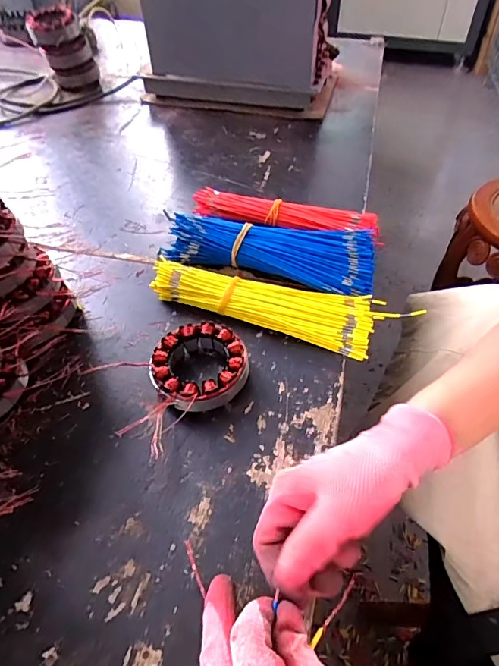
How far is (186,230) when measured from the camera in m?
0.506

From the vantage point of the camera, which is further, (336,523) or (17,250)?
(17,250)

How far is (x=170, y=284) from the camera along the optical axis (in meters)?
0.473

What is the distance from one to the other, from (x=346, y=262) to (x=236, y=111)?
1.538ft

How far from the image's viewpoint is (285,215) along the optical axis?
56.2 cm

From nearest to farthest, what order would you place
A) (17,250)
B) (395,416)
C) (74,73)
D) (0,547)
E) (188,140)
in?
(395,416) → (0,547) → (17,250) → (188,140) → (74,73)

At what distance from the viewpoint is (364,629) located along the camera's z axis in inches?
28.95

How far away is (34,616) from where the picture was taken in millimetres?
301

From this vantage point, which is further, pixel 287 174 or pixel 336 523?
pixel 287 174

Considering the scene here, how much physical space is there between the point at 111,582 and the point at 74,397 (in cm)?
17.1

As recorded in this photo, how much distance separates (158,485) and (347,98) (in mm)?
796

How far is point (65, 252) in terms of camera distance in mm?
550

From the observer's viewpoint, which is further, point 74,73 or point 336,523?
point 74,73

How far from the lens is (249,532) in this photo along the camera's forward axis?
32.4cm

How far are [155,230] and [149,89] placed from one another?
419mm

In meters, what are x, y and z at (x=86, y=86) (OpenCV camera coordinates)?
(-0.316, -0.481, 0.883)

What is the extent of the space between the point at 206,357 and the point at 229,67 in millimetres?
833

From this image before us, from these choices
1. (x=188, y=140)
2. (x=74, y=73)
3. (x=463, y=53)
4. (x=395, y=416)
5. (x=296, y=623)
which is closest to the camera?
(x=296, y=623)

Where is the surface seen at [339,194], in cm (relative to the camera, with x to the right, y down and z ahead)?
(13.1, -20.0, 62.5)

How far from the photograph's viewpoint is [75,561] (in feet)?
1.058

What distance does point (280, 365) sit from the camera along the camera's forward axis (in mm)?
426

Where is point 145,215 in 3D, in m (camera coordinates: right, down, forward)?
(-0.138, -0.158, 0.599)

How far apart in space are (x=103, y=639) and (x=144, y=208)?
1.621 ft
